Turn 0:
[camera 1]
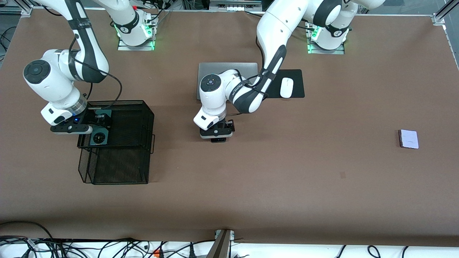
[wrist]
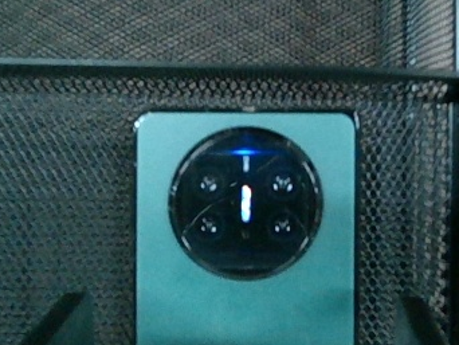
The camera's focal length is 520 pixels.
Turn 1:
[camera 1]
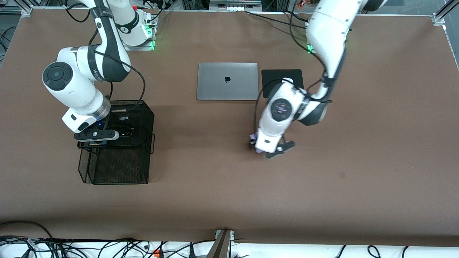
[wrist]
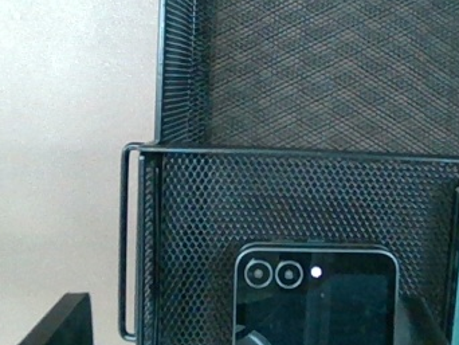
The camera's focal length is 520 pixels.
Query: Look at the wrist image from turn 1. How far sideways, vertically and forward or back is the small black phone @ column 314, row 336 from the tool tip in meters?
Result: right by 0.026 m, down by 0.043 m, forward by 0.060 m
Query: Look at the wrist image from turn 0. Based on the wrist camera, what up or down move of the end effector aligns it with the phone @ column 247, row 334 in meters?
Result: down by 0.006 m
